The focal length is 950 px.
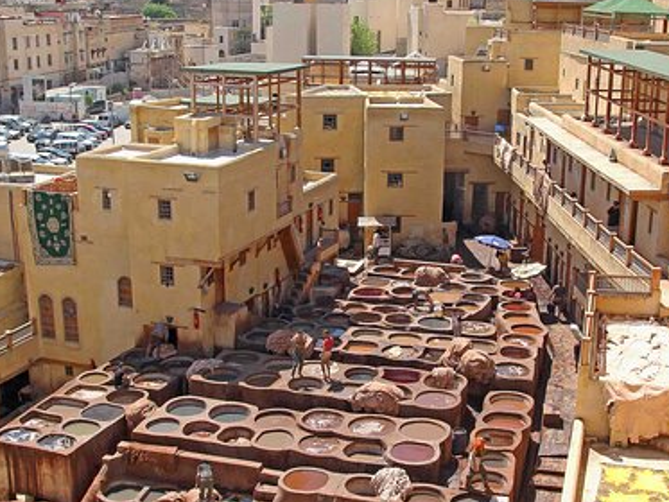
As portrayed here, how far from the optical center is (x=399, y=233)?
4028 cm

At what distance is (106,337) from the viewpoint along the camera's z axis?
29.6m

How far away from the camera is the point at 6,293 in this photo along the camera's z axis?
30371mm

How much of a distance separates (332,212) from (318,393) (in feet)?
46.1

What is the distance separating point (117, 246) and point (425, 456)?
1209cm

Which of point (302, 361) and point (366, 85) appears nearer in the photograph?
point (302, 361)

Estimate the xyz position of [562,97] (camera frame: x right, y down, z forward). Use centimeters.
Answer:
(991, -667, 4122)

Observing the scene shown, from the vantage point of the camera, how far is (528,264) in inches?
1380

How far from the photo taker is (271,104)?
32356 mm

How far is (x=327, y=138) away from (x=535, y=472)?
72.4 ft

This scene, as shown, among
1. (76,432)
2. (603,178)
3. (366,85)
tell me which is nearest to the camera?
(76,432)

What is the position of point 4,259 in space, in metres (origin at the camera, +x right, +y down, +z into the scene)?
(-10.89, 0.27, 31.53)

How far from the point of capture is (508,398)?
25107 mm

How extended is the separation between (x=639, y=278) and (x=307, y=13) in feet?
168

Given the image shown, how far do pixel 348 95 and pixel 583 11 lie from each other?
43.6ft

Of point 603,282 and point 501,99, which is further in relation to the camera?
point 501,99

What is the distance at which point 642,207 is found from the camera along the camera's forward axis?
26.7 meters

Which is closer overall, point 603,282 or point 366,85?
point 603,282

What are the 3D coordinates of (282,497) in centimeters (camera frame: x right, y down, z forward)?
(-113, 535, 2059)

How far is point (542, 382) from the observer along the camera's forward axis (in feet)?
90.6

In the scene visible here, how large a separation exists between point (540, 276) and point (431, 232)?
579cm

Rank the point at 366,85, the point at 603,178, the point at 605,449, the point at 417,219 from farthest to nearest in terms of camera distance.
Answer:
the point at 366,85 > the point at 417,219 > the point at 603,178 > the point at 605,449

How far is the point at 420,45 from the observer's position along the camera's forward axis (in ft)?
237
